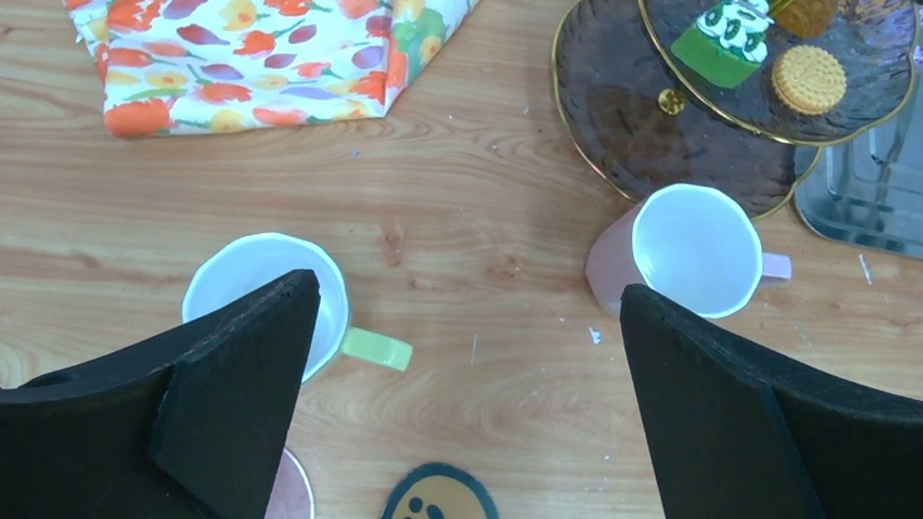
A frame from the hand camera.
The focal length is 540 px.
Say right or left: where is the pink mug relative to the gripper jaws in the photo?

right

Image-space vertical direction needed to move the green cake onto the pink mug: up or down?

down

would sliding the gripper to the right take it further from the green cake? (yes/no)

no

